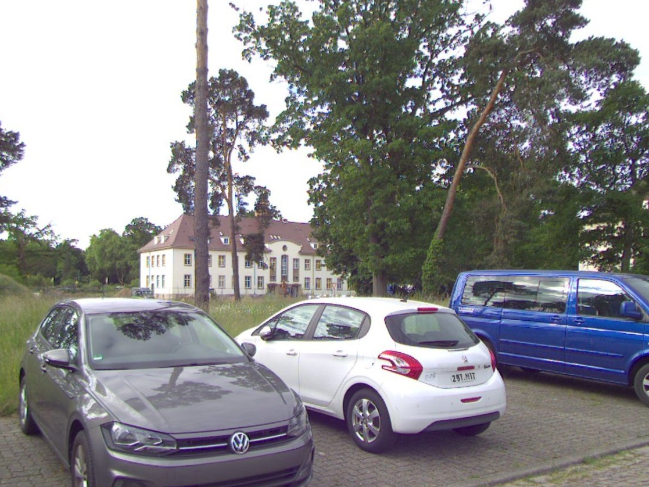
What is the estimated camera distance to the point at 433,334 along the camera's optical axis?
5.91m

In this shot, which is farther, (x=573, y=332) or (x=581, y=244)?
(x=581, y=244)

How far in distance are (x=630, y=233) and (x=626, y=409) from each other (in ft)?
136

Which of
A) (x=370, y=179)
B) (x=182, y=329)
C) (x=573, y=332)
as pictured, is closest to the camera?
(x=182, y=329)

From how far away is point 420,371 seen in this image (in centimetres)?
569

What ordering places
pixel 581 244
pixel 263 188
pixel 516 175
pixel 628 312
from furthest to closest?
pixel 263 188, pixel 581 244, pixel 516 175, pixel 628 312

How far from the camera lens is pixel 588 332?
31.2ft

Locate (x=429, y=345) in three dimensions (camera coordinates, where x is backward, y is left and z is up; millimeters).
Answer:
(-5861, -1021, -986)

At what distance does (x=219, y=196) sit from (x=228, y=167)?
10.8 feet

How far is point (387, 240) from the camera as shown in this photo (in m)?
47.6

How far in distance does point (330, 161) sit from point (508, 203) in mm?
12377

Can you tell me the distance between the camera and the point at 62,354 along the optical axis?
13.5 feet

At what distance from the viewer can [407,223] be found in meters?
45.2

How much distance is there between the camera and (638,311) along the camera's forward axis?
9101 millimetres

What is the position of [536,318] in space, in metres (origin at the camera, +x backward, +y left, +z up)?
(-10.16, -3.52, -1.22)

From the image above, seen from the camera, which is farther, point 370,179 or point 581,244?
point 581,244

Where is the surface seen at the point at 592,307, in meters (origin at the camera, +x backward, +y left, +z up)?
(-10.54, -4.56, -1.08)

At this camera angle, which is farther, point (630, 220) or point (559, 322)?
point (630, 220)

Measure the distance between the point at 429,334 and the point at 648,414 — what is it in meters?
4.03

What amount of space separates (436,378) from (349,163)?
3379 centimetres

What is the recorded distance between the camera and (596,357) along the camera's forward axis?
9373 mm

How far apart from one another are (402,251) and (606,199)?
1462 centimetres

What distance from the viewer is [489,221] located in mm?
40131
